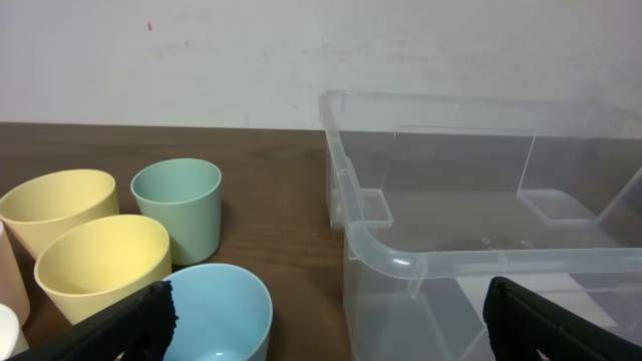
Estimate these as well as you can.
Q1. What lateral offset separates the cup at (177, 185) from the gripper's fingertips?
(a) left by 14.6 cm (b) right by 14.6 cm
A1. a

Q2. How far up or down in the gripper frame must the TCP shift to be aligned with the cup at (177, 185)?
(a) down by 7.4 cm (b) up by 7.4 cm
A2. a

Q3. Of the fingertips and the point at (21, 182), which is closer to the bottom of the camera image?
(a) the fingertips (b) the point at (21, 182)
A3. a

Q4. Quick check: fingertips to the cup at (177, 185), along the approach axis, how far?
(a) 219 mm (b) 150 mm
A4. a

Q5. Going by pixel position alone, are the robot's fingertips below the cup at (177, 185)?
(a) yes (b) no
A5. a

